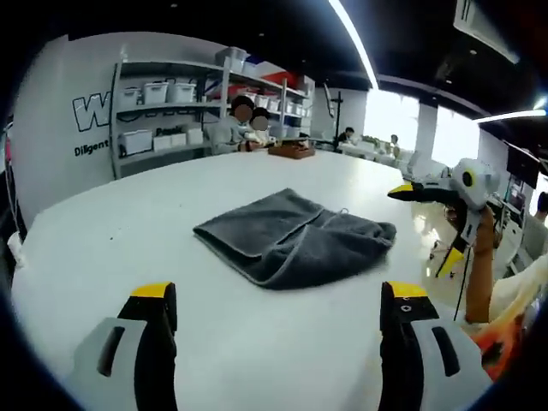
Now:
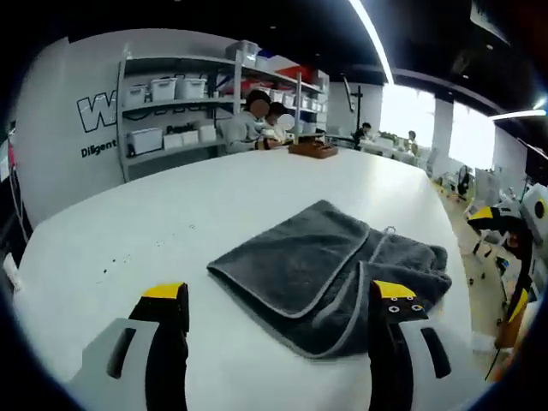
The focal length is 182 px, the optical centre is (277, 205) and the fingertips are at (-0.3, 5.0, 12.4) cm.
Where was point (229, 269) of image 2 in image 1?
[210, 228]
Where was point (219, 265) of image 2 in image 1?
[202, 227]
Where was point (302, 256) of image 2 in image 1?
[264, 223]
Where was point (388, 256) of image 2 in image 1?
[335, 226]
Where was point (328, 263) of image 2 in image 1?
[283, 228]
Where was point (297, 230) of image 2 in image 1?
[263, 207]
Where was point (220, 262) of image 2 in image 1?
[203, 225]
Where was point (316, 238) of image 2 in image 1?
[277, 213]
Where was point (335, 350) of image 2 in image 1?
[276, 277]
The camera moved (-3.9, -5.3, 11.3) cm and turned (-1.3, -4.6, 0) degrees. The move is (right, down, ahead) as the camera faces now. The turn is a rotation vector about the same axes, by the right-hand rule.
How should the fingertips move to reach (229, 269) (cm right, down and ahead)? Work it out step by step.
Match in image 1: (210, 228)
Lens distortion: small
Without the rotation = (210, 228) rotated by (1.3, 4.6, 0) degrees = (226, 223)
Disparity in y = 223 − 269 = -46 px
Pixels from centre = 223 − 205 = 18 px
Depth = (focal length × move down − pixels from centre × move ahead) / disparity = (182 × (-5.3) − 18 × 11.3) / (-46) = (-964.6 − 203.4) / (-46) = -1168 / (-46) = 25.4 cm
Right of the camera ≈ -7.1 cm
Down from the camera ≈ 9.5 cm
Offset = (right, down, depth) − fingertips = (-7.1, 9.5, 25.4) − (-0.3, 5.0, 12.4) = (-6.8, 4.5, 13.0) cm
Is that point where the fingertips would close? no
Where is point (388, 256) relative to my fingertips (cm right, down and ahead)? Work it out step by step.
Match in image 1: (335, 226)
Lens distortion: too large to triangulate
Estimated depth ≈ 28.6 cm
Right of the camera ≈ 20.7 cm
Down from the camera ≈ 9.5 cm
Offset = (right, down, depth) − fingertips = (20.7, 9.5, 28.6) − (-0.3, 5.0, 12.4) = (21.0, 4.5, 16.2) cm
Is that point where the fingertips would close? no
